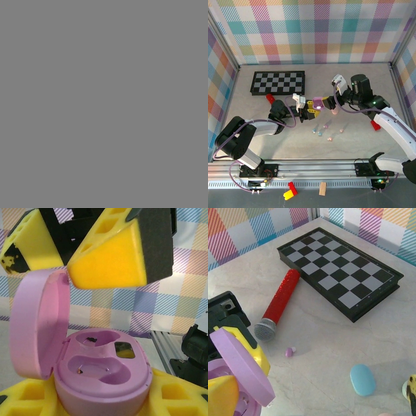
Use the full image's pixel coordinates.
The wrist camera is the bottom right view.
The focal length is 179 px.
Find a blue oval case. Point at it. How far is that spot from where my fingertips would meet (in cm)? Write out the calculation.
Where the fingertips would meet: at (322, 385), depth ≈ 9.3 cm
Blue oval case: at (362, 379), depth ≈ 33.5 cm
Ahead = object depth - fingertip depth = 33.5 - 9.3 = 24.2 cm
Right of the fingertips ≈ 8.0 cm
Down from the fingertips ≈ 8.2 cm
Straight-line distance = sqrt(ahead^2 + right^2 + down^2) = sqrt(24.2^2 + 8.0^2 + 8.2^2) = 26.8 cm
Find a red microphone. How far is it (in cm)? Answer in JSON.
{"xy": [281, 304], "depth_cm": 45.5}
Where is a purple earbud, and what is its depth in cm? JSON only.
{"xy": [288, 352], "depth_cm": 39.5}
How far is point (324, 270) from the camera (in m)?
0.499
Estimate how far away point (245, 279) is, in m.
0.572
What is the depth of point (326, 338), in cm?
42.1
